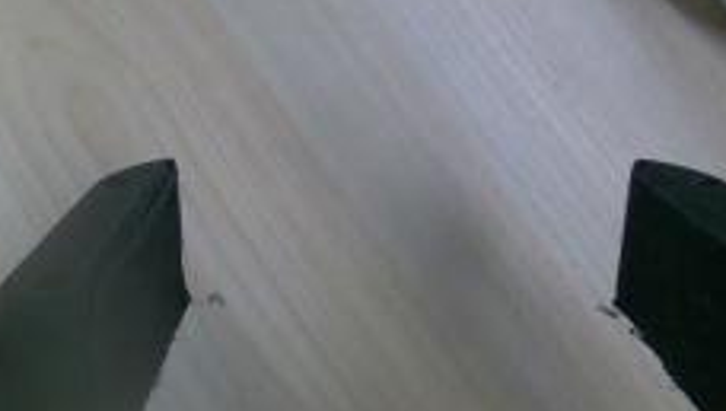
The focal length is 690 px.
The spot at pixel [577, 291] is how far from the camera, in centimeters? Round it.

about 15 cm

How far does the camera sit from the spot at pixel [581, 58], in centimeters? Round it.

about 15 cm

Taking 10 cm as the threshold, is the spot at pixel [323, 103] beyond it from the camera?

yes

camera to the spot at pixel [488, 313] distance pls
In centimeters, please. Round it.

about 15 cm

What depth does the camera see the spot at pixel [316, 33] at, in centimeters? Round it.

about 15 cm

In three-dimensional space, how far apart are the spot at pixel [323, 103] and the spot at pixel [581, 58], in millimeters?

about 56 mm

